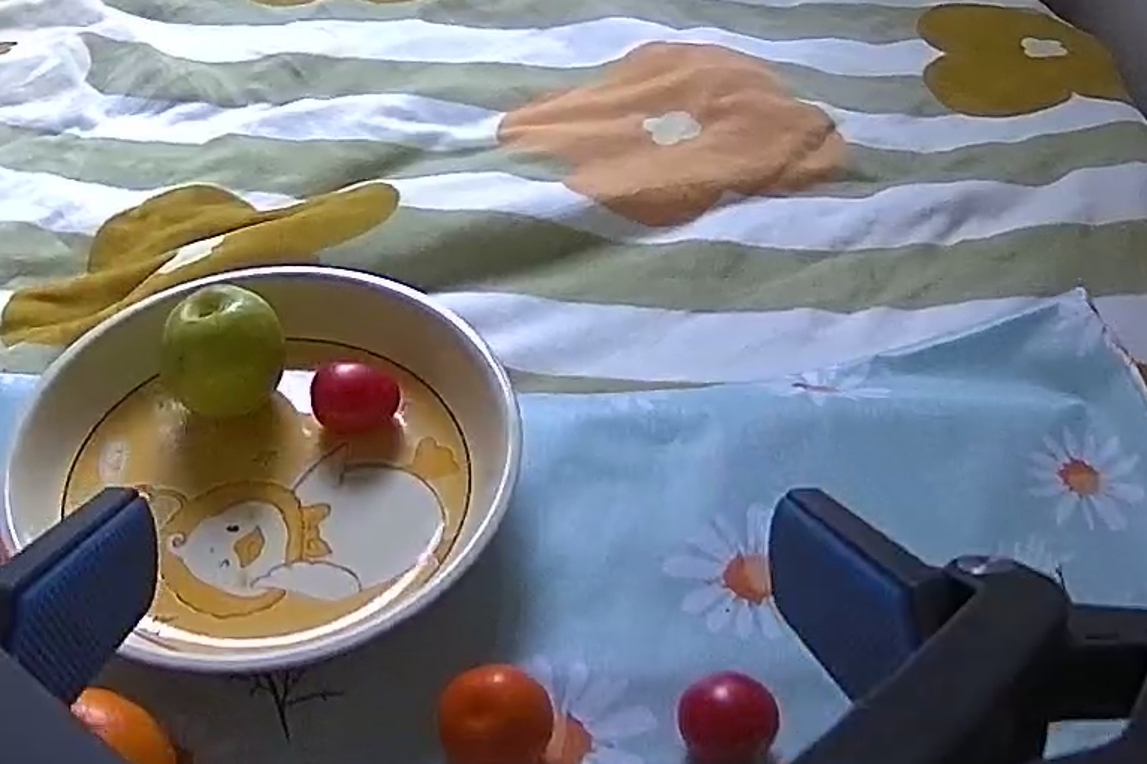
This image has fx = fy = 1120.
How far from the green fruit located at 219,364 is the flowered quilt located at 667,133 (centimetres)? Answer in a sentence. The distance separating the flowered quilt located at 667,133 and the green fruit located at 219,364 is roughly 58.2 cm.
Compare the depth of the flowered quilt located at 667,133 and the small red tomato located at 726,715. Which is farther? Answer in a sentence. Between the flowered quilt located at 667,133 and the small red tomato located at 726,715, the object deeper in the scene is the flowered quilt.
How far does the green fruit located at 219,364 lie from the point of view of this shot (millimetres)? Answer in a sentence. The green fruit located at 219,364 appears at a camera distance of 427 mm.
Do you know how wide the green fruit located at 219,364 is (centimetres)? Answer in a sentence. The width across the green fruit located at 219,364 works out to 4.9 cm.
